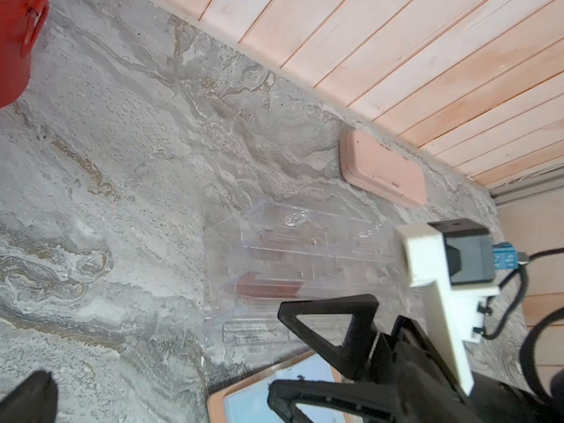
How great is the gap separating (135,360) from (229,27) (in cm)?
37.9

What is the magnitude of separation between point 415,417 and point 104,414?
9.34 inches

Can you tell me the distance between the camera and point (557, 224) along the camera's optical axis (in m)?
0.796

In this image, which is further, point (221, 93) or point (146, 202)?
point (221, 93)

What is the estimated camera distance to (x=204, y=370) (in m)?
0.300

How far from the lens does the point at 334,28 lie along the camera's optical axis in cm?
45.4

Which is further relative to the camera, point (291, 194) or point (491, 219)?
point (491, 219)

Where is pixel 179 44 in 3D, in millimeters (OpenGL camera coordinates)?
(-120, 182, -373)

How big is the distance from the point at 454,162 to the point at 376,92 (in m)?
0.295

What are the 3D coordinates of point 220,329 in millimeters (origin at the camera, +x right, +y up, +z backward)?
(-60, -101, -320)

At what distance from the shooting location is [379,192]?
1.735 ft

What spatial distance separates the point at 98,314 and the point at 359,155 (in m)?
0.366

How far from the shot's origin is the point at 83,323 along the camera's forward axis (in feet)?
0.804

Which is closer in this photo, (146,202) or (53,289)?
(53,289)

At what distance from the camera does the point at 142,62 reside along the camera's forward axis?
33.5cm

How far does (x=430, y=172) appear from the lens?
2.222 feet

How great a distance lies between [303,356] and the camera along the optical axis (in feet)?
1.227
